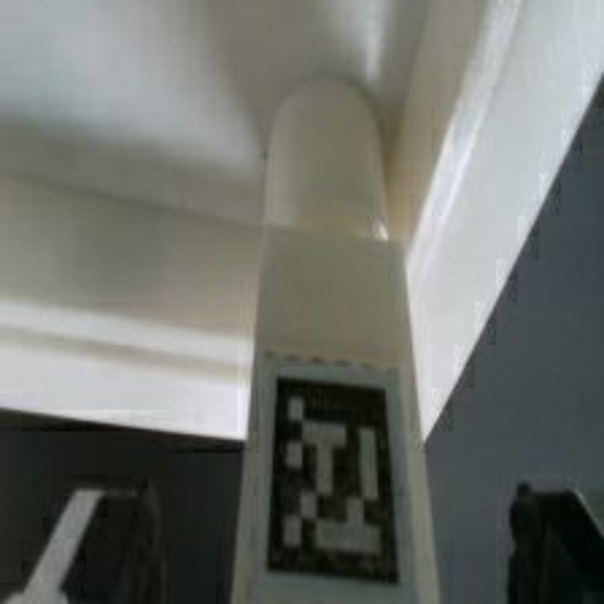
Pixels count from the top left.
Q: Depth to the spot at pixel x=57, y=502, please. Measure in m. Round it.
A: around 0.23 meters
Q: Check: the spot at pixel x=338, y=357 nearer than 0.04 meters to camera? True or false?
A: false
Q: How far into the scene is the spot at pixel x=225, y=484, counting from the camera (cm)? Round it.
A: around 22 centimeters
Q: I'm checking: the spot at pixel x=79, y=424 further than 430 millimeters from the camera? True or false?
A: false
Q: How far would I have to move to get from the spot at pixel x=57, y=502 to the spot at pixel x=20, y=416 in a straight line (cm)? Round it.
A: around 5 centimeters
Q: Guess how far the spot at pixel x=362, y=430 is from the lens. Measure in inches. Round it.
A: around 3 inches
